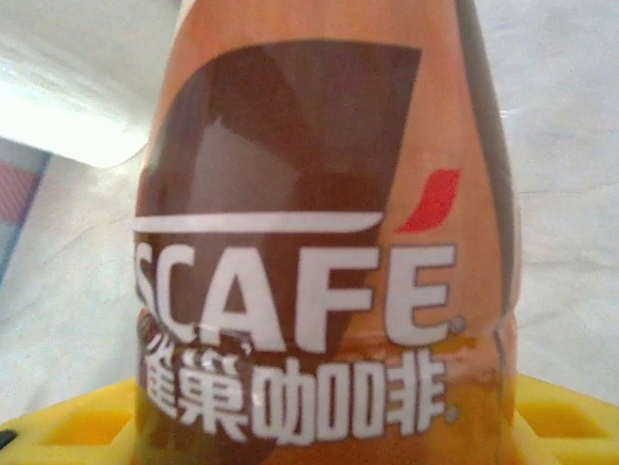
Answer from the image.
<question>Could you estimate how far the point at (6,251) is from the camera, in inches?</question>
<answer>about 25.8 in</answer>
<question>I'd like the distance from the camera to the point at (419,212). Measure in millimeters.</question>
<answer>about 55 mm</answer>
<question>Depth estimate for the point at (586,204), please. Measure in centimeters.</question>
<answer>about 21.7 cm</answer>
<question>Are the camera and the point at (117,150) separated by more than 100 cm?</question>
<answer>no</answer>
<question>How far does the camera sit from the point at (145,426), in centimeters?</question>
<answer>about 6.2 cm</answer>
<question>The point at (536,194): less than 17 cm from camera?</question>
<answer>no</answer>
